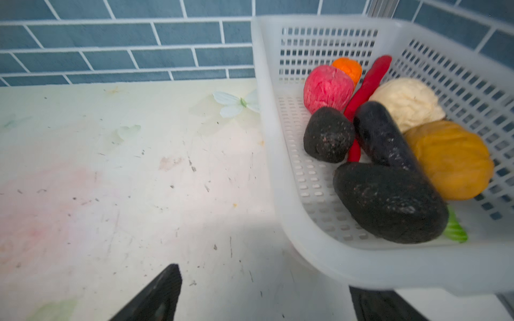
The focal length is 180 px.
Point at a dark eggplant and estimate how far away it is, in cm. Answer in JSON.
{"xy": [329, 136], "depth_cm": 20.7}
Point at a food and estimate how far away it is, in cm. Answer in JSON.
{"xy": [450, 151], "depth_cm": 18.3}
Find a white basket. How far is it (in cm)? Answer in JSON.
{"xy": [297, 42], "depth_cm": 30.7}
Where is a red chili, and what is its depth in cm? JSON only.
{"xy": [375, 74], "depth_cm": 30.7}
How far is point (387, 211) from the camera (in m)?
0.15
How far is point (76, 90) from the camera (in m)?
0.35
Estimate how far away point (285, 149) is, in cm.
10.9
